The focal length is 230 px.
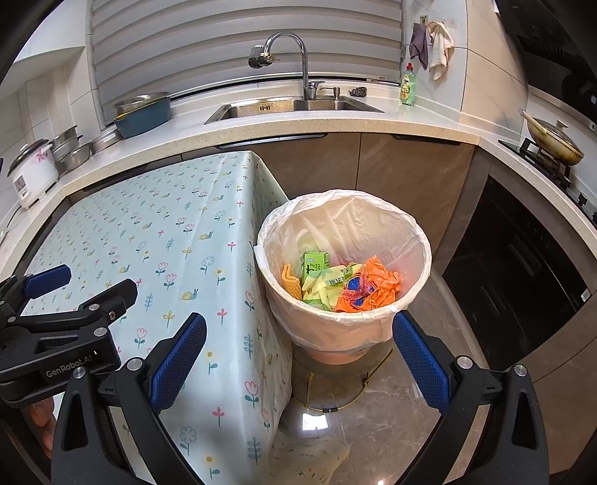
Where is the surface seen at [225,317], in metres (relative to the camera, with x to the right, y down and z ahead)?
(-0.073, 0.065, 0.212)

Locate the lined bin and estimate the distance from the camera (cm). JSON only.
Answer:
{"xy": [417, 238], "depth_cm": 32.0}

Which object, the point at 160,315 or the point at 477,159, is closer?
the point at 160,315

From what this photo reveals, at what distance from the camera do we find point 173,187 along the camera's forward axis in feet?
1.396

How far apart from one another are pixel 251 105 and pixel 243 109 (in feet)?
0.130

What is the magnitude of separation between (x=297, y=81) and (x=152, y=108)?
2.213 ft

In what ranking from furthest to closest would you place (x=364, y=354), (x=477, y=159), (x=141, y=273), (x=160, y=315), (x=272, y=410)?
1. (x=477, y=159)
2. (x=364, y=354)
3. (x=141, y=273)
4. (x=160, y=315)
5. (x=272, y=410)

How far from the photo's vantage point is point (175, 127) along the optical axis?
63.4 cm

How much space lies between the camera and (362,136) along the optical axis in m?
0.587

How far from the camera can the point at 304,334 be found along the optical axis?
308 mm

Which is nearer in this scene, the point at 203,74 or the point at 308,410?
the point at 308,410

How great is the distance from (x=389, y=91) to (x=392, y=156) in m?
0.657

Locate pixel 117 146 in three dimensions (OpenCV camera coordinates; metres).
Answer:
(-0.727, -0.415, 0.636)

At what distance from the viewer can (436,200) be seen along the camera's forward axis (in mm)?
797

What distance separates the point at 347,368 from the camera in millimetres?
438

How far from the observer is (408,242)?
34.8cm

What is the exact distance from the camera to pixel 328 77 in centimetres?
91.9

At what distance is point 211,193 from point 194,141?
24.7 cm
